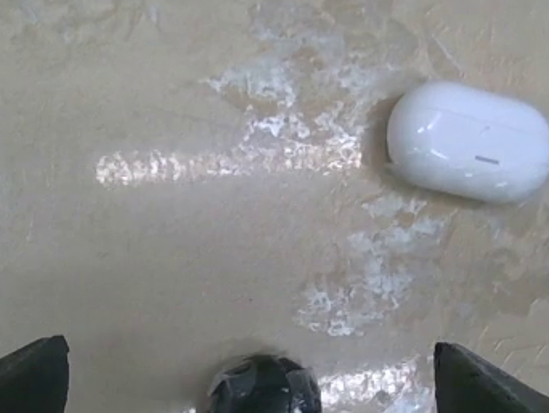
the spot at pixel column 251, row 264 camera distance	23 centimetres
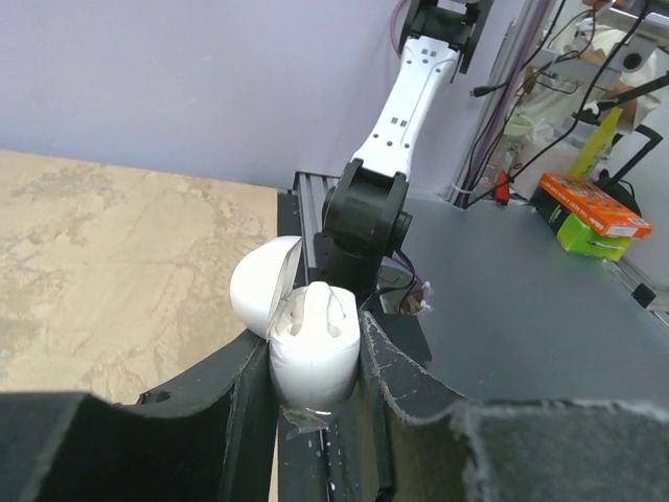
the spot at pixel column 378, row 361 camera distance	10 centimetres
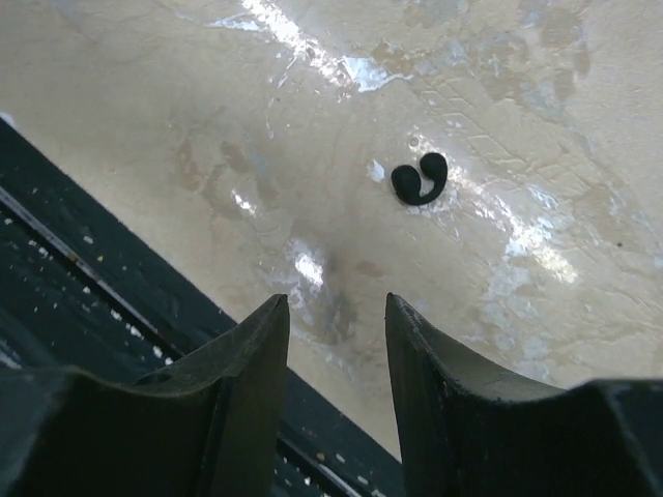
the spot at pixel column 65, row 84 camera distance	21 centimetres
